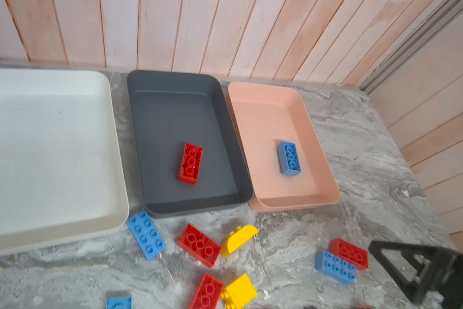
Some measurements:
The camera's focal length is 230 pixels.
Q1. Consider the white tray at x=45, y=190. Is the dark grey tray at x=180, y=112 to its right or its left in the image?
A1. right

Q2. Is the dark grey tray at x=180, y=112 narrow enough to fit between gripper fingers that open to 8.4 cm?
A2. no

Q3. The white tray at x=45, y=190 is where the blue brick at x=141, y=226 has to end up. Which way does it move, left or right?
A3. left

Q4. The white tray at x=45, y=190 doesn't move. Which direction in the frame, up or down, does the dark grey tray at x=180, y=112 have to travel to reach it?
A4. down

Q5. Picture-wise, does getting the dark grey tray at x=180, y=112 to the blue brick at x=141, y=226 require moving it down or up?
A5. down

